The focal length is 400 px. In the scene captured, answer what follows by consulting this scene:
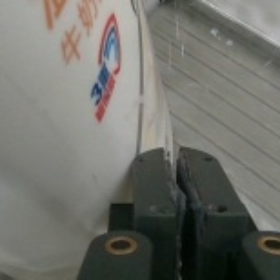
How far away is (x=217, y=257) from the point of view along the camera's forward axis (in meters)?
0.075

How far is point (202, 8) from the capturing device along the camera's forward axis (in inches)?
8.05

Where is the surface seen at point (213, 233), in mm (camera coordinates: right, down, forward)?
(14, 18, 75)

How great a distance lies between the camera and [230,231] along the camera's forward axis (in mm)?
75

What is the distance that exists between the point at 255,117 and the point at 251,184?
3.2 centimetres

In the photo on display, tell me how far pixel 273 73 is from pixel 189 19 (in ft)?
0.167

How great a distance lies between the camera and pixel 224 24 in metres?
0.198

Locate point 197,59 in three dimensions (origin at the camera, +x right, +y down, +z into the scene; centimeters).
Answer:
(2.7, -3.8, 19.1)

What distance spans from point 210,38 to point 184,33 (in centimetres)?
1.3

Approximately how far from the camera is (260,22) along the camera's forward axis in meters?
0.189

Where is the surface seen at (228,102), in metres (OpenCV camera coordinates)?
(0.040, -0.017, 0.179)

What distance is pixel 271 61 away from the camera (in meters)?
0.186

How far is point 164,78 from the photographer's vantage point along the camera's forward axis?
187 mm

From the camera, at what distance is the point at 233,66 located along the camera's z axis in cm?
18.7

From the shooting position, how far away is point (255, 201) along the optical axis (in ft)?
0.517
